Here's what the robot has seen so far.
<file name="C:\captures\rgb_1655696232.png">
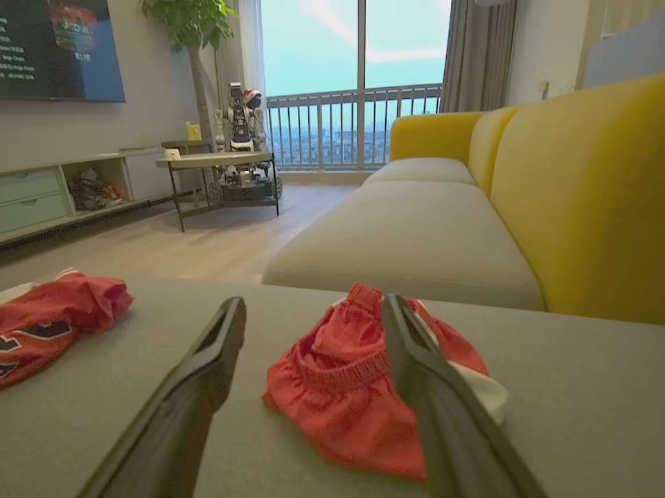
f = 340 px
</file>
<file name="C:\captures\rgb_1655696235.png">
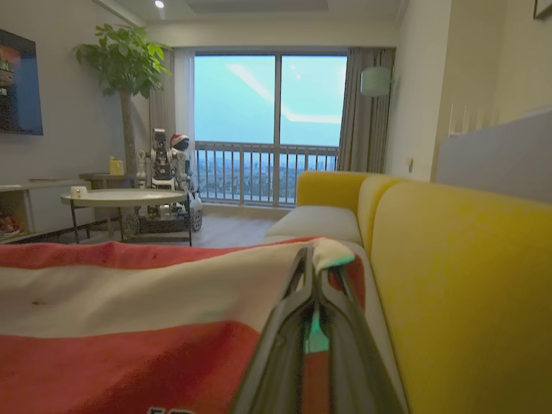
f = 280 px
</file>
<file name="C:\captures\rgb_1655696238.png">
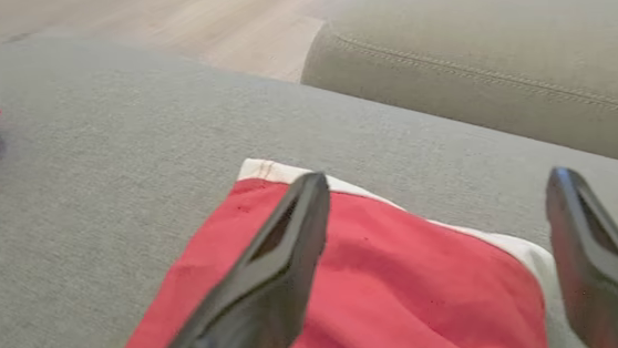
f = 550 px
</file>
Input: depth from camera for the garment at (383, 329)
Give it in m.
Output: It's roughly 0.19 m from the lens.
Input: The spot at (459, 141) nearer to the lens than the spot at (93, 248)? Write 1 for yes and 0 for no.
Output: 0
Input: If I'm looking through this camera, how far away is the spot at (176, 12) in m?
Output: About 1.52 m.
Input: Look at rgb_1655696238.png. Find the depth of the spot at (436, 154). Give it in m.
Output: Close to 0.36 m.
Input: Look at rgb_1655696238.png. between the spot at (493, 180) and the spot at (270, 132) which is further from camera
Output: the spot at (270, 132)
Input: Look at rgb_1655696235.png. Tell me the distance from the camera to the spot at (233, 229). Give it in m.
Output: The depth is 3.17 m.
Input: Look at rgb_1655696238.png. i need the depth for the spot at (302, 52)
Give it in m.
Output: It's about 1.30 m away.
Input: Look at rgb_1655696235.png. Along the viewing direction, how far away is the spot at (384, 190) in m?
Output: Estimated at 1.45 m.
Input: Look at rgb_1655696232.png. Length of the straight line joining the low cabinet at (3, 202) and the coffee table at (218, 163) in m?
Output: roughly 1.19 m
